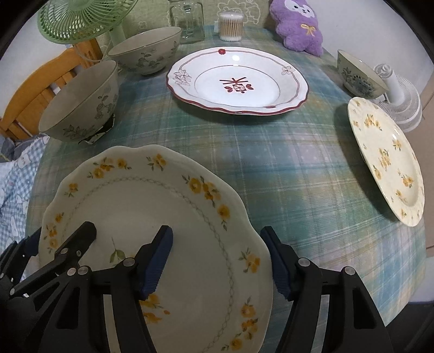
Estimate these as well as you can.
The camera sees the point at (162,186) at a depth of 12 cm.
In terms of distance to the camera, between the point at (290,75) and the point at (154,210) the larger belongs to the point at (290,75).
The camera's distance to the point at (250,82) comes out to 19 cm.
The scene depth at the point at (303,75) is 22 cm.
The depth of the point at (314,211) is 13 cm.
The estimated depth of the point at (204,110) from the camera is 18 cm.
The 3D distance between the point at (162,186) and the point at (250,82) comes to 18 cm.
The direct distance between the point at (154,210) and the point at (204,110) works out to 12 cm.
